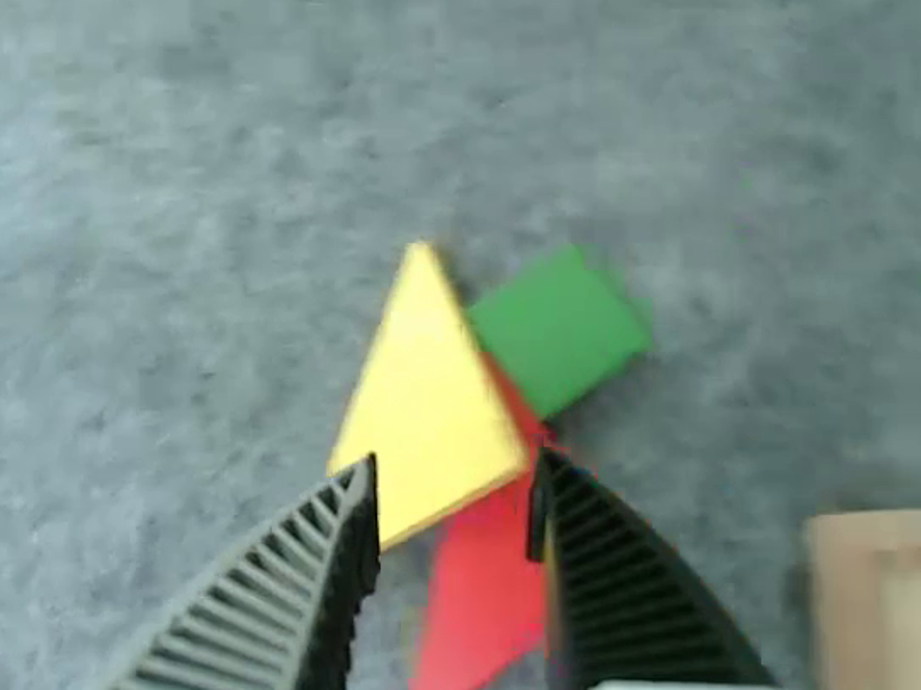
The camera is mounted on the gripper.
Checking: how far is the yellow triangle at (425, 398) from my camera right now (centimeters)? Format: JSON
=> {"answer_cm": 18.9}
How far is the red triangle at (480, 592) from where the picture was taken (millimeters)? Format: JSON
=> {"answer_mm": 185}
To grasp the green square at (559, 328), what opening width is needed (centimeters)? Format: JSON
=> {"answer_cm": 3.7}
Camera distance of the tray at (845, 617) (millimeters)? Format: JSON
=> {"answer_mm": 181}
